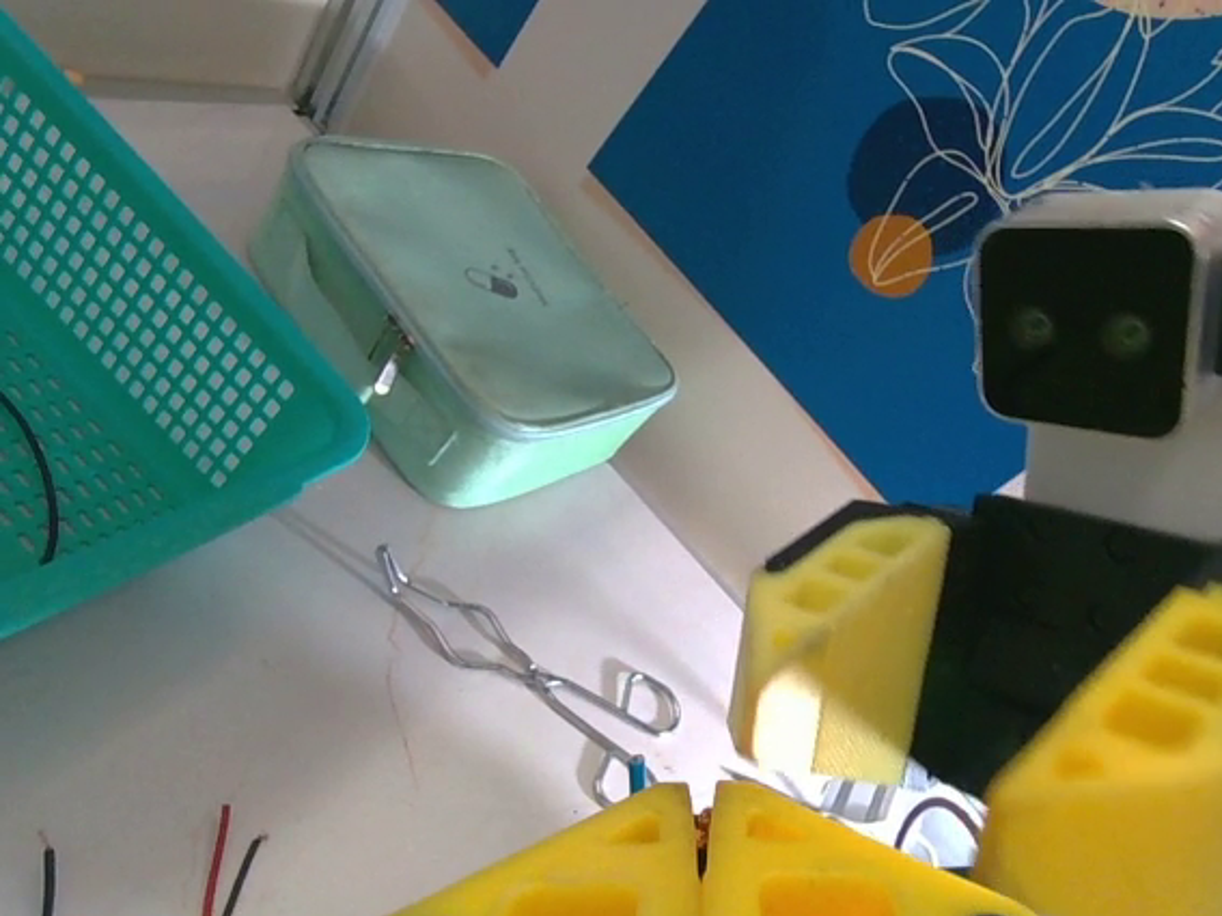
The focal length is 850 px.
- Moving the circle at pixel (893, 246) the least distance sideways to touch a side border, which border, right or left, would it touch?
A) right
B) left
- A
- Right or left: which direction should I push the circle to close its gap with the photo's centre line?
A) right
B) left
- B
